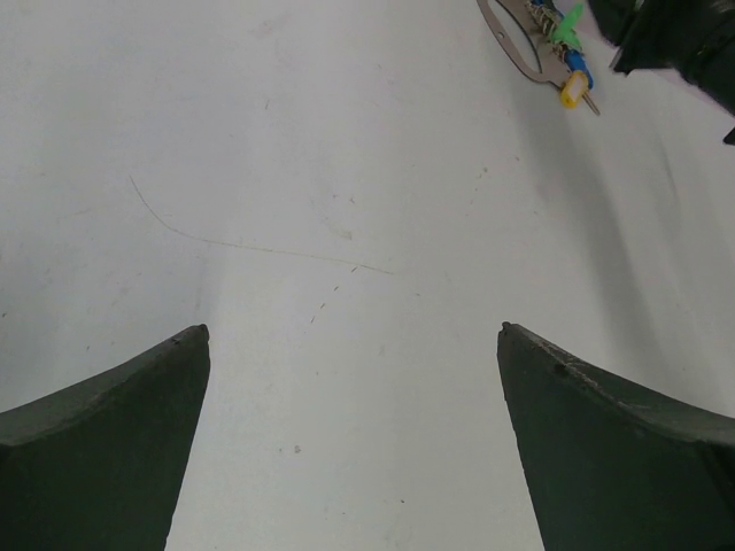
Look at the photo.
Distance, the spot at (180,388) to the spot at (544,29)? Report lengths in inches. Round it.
23 in.
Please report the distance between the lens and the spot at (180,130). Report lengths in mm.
291 mm.
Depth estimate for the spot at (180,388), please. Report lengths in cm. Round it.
12 cm.
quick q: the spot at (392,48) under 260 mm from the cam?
No.
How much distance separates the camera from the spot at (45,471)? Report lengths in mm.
70 mm.
